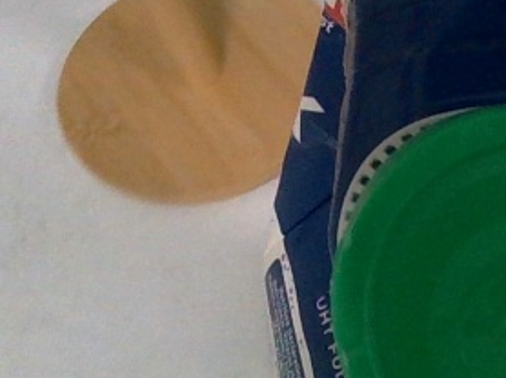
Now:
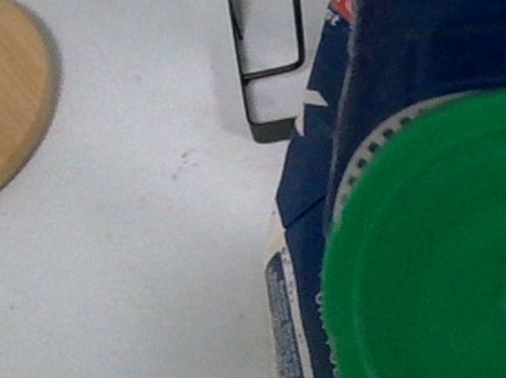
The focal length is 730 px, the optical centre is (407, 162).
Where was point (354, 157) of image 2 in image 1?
on the gripper
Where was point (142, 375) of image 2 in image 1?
hidden
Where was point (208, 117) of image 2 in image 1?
hidden
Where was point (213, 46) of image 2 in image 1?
hidden
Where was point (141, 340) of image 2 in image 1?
hidden
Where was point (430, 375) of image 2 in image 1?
on the gripper
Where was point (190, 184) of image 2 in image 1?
hidden
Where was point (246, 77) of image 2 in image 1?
out of view
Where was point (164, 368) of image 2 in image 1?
hidden
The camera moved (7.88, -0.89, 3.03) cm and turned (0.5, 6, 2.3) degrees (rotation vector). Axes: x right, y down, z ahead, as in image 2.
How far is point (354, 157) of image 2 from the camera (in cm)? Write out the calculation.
In image 1: it moves with the camera, so can't triangulate
Depth: about 6.7 cm
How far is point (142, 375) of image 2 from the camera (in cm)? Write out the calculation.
In image 1: hidden, so can't triangulate
Depth: about 24.4 cm
